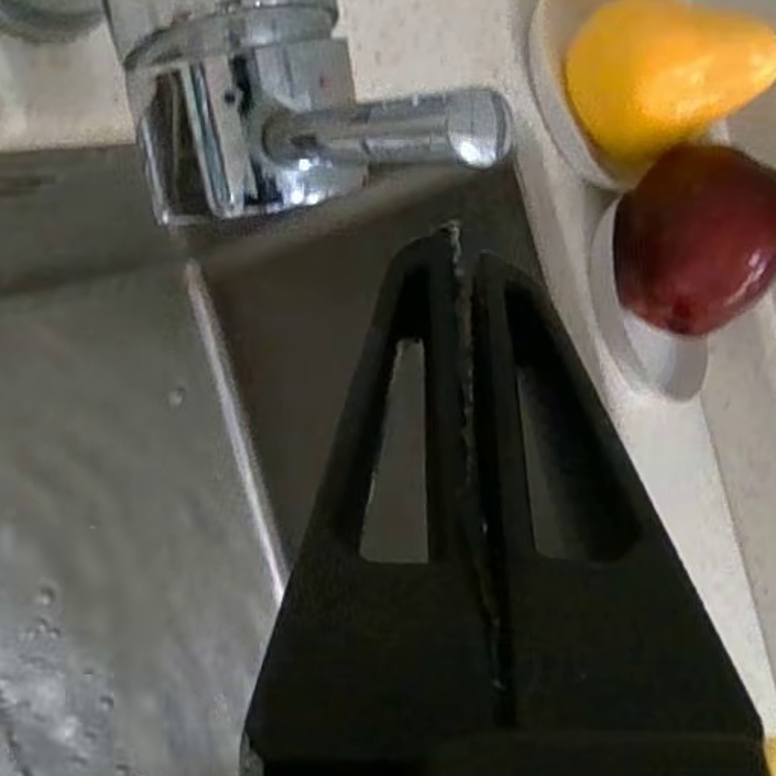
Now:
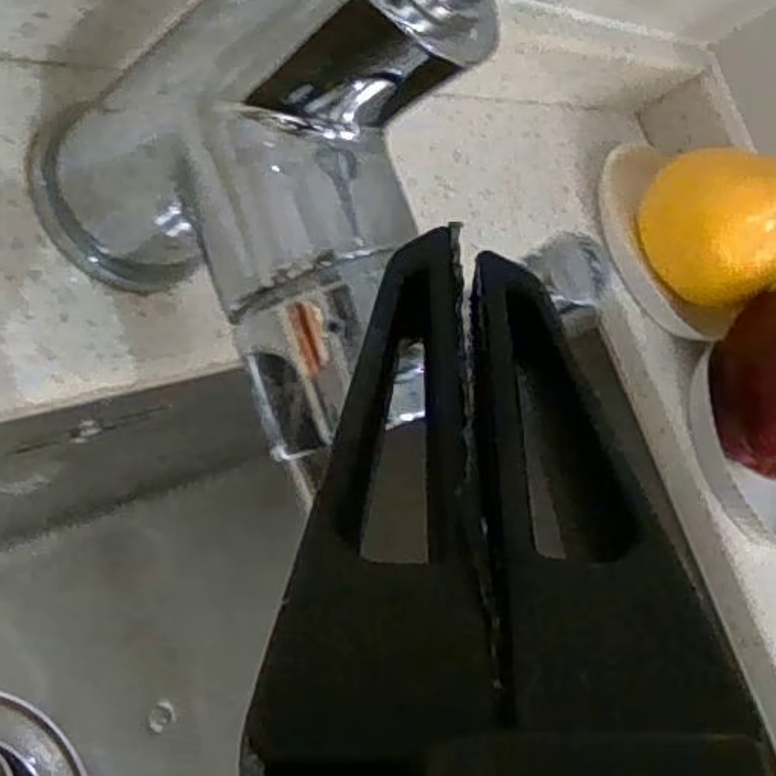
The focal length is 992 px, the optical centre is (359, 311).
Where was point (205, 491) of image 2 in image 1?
[98, 293]
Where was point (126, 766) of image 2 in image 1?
out of view
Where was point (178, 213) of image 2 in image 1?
out of view
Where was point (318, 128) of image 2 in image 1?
out of view
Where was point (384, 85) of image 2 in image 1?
out of view
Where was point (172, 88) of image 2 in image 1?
out of view
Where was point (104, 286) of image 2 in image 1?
out of view
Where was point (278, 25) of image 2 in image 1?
out of view
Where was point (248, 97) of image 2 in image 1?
out of view
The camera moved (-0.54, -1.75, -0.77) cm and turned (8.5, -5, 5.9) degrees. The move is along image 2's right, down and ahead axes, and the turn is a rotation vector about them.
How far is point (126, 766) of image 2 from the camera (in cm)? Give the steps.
In image 1: out of view, so can't triangulate
Estimated depth ~ 45.7 cm
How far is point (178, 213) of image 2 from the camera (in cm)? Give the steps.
In image 1: out of view, so can't triangulate
Estimated depth ~ 24.5 cm
